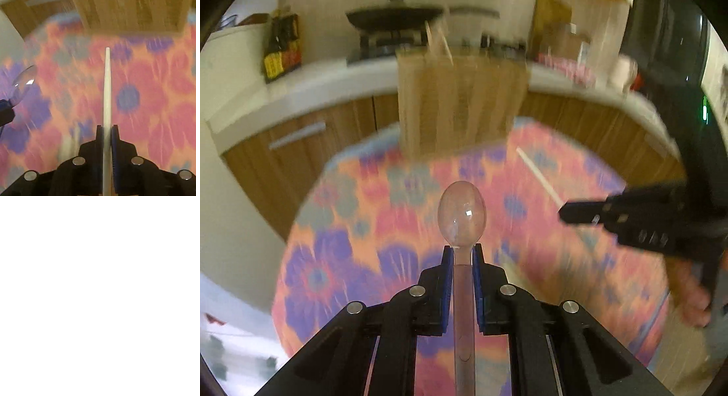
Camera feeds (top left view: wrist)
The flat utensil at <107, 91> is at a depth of 5.6 in.
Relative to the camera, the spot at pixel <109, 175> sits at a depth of 4.8 in.
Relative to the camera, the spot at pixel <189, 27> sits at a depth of 9.0 in.
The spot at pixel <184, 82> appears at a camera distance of 7.4 in.
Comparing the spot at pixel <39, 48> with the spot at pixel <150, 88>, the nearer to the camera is the spot at pixel <150, 88>.
